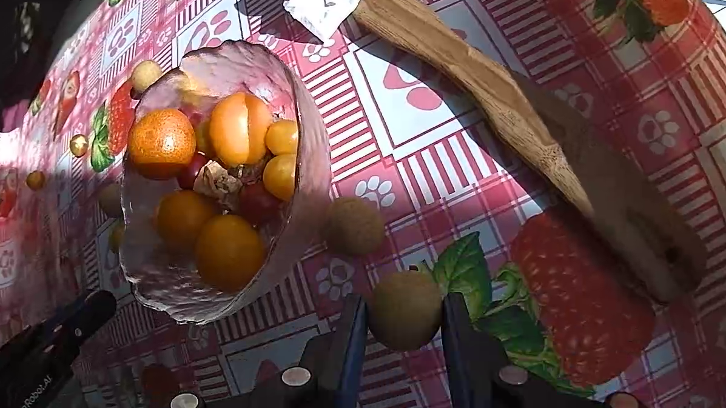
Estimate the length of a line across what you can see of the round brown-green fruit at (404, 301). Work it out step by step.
Real size ≈ 2.6 cm
Edges: (401, 271), (410, 350)
Size in pixels = √((410 - 401)² + (350 - 271)²) = 80 px
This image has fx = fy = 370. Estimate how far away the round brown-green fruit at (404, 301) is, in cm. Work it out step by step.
Distance = focal length × real size / size in pixels = 370 × 2.6 / 80 = 12.0 cm
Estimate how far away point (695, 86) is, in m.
0.114
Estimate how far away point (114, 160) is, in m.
0.243
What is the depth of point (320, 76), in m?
0.189
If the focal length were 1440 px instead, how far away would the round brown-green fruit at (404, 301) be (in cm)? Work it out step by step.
Distance = focal length × real size / size in pixels = 1440 × 2.6 / 80 = 46.8 cm
